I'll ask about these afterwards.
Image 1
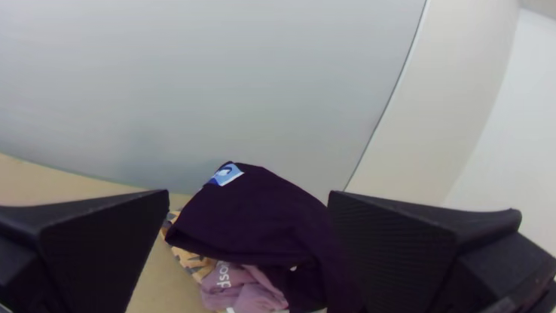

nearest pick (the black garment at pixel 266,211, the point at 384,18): black garment at pixel 266,211
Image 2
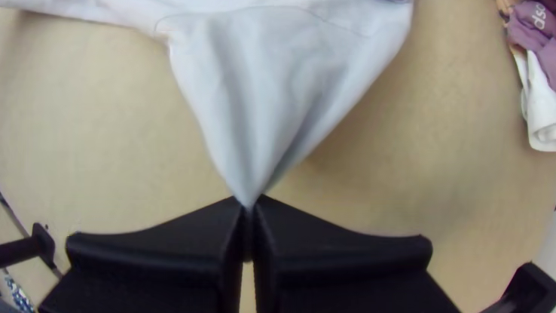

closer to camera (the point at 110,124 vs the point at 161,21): point at 161,21
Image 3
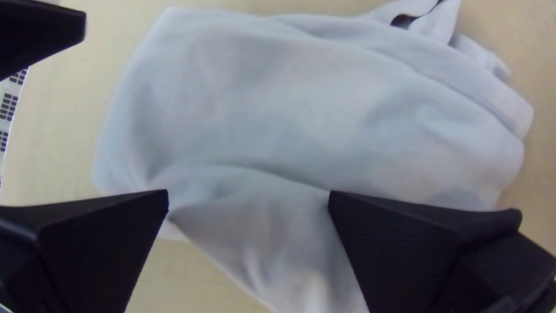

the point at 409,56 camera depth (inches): 4.5
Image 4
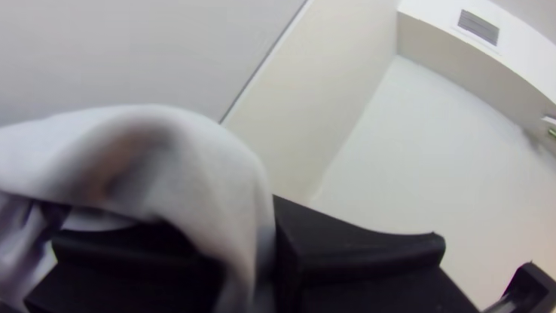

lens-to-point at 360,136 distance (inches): 51.2
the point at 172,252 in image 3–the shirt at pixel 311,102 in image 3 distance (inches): 6.9
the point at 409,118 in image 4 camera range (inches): 47.3
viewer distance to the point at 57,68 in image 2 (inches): 8.5
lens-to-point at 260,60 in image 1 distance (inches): 19.7
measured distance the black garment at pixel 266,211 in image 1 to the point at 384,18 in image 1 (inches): 22.0
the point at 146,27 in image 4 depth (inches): 11.8
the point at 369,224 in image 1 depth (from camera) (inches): 3.1
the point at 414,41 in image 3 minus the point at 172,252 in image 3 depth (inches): -3.6
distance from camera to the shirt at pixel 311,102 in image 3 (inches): 4.9
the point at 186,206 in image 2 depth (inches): 8.3
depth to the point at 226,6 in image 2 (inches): 7.7
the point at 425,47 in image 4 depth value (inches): 41.6
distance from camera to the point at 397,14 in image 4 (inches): 39.8
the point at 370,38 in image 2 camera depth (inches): 7.4
